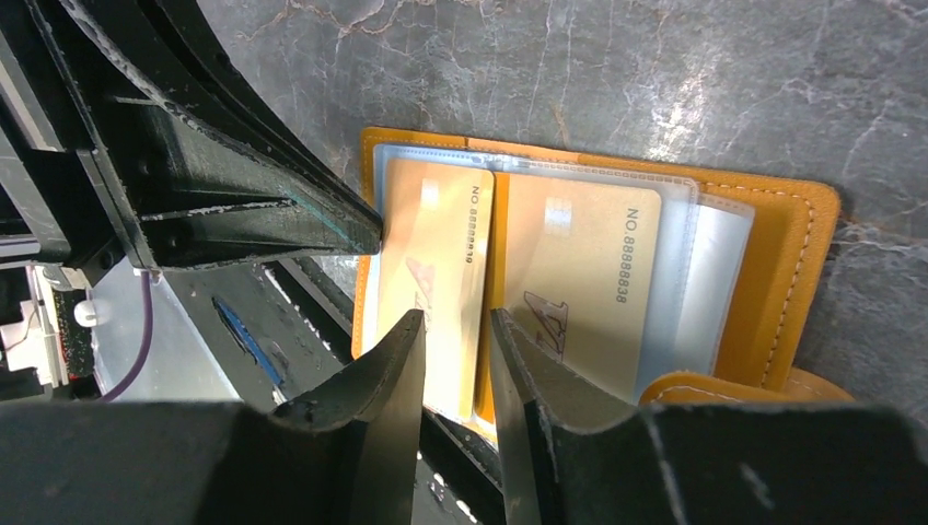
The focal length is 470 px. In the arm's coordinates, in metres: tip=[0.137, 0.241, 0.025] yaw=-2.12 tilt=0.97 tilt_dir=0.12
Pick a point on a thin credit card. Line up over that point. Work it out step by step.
Thin credit card: pixel (581, 224)
Going straight down, the gripper lands at: (475, 312)
Offset right in the picture ~ 0.036 m
Offset up in the picture ~ 0.031 m
Picture right, in the arm's axes = (cos(yaw), sin(yaw)) = (cos(-2.12), sin(-2.12)) = (-0.522, -0.853)
Picture up, in the arm's axes = (-sin(yaw), cos(yaw)) = (0.853, -0.522)
Move = offset right * picture right + offset up * picture up = 0.036 * (-0.522, -0.853) + 0.031 * (0.853, -0.522) = (0.008, -0.047) m
Target = tip + move = (0.137, 0.241) + (0.008, -0.047) = (0.145, 0.194) m
Length of the move = sqrt(0.008**2 + (-0.047)**2) = 0.048 m
Lined up before moving (within 0.02 m)? 0.048 >= 0.02, so no
